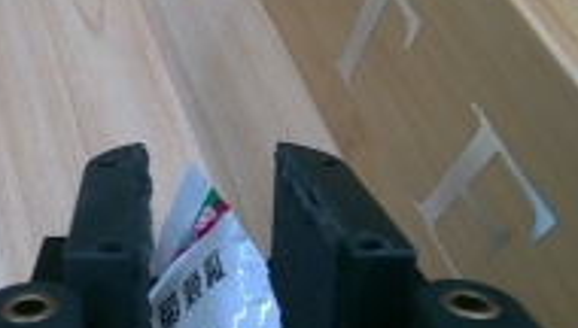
What's the distance from my viewpoint to the point at (x=436, y=232) in centimetres? No need to be exact.
Answer: 16
Work out how far the point at (x=299, y=89) is from the camera's viewpoint. Answer in centimetres. No need to be exact.
Answer: 20
If I'm looking through this camera, how far away is the point at (x=363, y=259) in centimetres? No need to be exact.
Answer: 8
How far would I have to move to get from the point at (x=290, y=86) to the point at (x=363, y=259) in a straight line in centimetres? No need to be exact.
Answer: 13
hey which is further back, the point at (x=290, y=86) or the point at (x=208, y=198)
Answer: point at (x=290, y=86)
What's nearer the camera in this picture, the point at (x=44, y=31) or the point at (x=193, y=262)?
Answer: point at (x=193, y=262)
Estimate the distance that separates the point at (x=436, y=232) and the point at (x=44, y=31). Answer in centimetres. No need to be exact.
Answer: 12
What distance is there between the point at (x=193, y=262) and the point at (x=299, y=89) in centimetres? No need to be exact.
Answer: 8
